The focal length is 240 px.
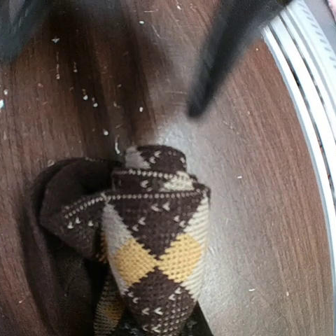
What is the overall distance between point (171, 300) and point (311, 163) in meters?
0.147

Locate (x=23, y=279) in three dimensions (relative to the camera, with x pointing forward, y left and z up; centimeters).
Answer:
(7.9, 6.0, -4.7)

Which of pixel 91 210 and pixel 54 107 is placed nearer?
pixel 91 210

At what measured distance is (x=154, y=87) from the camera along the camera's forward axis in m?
0.118

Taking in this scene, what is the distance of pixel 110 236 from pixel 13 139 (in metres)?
0.064

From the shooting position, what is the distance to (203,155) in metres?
0.120

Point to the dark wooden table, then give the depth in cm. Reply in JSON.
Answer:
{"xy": [266, 231], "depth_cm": 12.6}

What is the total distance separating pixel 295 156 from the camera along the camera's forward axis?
0.147 meters

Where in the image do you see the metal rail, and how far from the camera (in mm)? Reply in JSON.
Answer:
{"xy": [332, 175], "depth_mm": 163}

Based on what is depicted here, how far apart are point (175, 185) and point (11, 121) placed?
0.262 feet

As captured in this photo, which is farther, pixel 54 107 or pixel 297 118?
pixel 297 118

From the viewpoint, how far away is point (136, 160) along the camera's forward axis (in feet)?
0.246

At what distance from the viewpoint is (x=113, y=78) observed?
0.111 meters

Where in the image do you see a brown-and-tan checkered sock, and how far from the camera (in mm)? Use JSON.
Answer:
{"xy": [156, 244], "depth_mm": 61}

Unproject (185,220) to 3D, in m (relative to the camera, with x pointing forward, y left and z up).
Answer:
(0.064, -0.005, -0.015)

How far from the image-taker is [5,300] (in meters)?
0.073

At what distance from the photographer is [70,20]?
0.108 metres

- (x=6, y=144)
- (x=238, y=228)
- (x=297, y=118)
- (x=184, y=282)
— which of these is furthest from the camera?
(x=297, y=118)

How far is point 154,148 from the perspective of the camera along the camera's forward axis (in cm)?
7.6

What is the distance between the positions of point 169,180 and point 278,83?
0.453 feet
